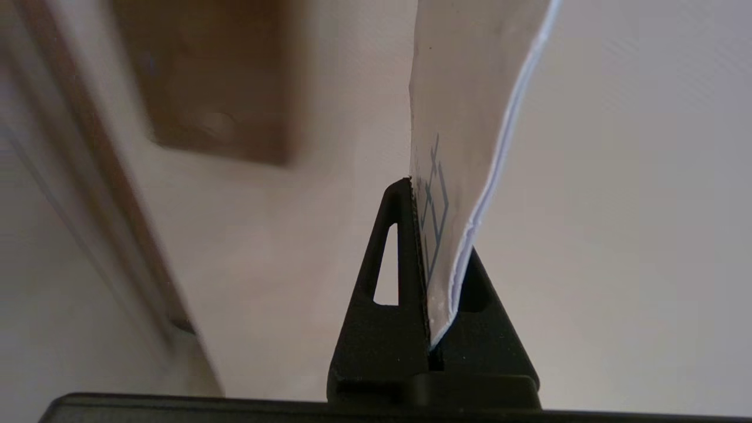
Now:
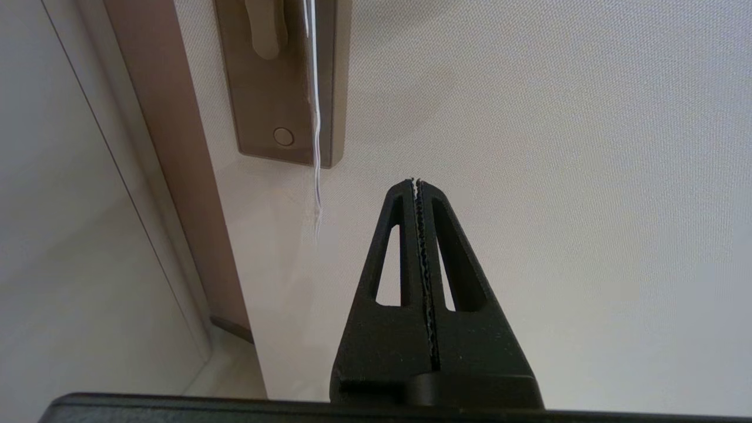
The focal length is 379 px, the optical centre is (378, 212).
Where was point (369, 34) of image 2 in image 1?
out of view
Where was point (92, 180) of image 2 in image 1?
out of view
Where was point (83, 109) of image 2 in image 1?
out of view
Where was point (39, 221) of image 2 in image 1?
out of view
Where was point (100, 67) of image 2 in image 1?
out of view
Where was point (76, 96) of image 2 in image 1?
out of view
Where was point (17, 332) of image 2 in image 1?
out of view
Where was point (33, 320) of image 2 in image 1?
out of view
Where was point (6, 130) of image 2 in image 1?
out of view
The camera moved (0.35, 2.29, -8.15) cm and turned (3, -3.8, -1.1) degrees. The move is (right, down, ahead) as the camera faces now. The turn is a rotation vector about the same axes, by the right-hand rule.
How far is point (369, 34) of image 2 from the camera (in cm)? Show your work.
In image 1: out of view, so can't triangulate
Estimated depth ≈ 22.3 cm
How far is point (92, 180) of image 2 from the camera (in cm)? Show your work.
In image 1: out of view, so can't triangulate
Estimated depth ≈ 53.9 cm
